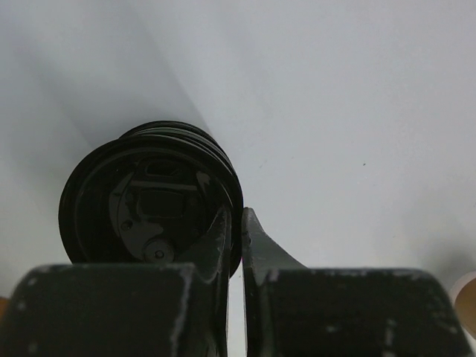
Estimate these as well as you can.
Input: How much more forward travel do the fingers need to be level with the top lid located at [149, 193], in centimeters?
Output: 1.4 cm.
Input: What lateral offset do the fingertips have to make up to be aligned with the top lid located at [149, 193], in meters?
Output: Left: 0.047 m.
